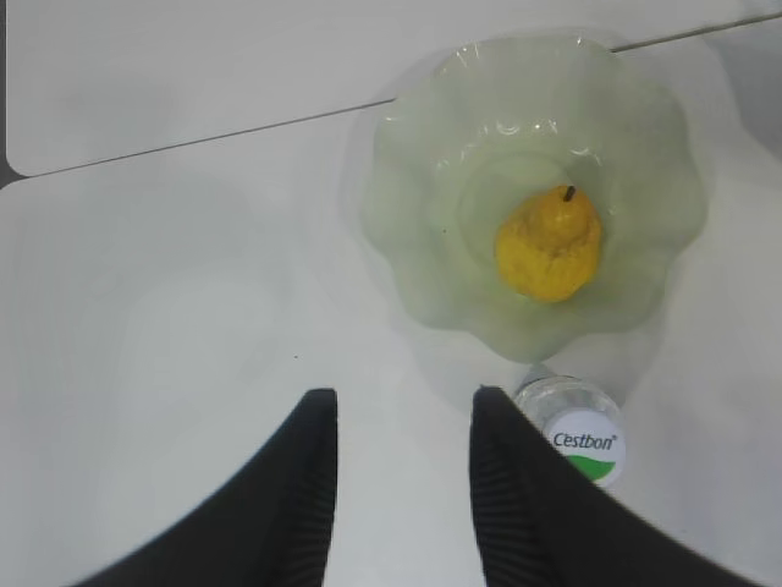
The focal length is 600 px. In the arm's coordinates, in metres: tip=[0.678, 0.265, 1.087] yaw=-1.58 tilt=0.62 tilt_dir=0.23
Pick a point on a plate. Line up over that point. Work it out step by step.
Plate: at (416, 245)
Going straight down, the gripper lands at: (470, 421)
Gap right in the image ≈ -0.034 m
Gap up in the image ≈ 0.120 m
Image right, in the arm's axes = (cos(yaw), sin(yaw)) = (cos(-1.58), sin(-1.58)) = (-0.009, -1.000)
Image up, in the arm's axes = (-sin(yaw), cos(yaw)) = (1.000, -0.009)
Move = gap right × image right + gap up × image up = -0.034 × (-0.009, -1.000) + 0.120 × (1.000, -0.009) = (0.120, 0.033) m
Target = tip + move = (0.678, 0.265) + (0.120, 0.033) = (0.798, 0.298) m
Distance to move = √(0.120² + 0.033²) = 0.124 m
Lined up already (within 0.02 m)? 0.124 ≥ 0.02, so no
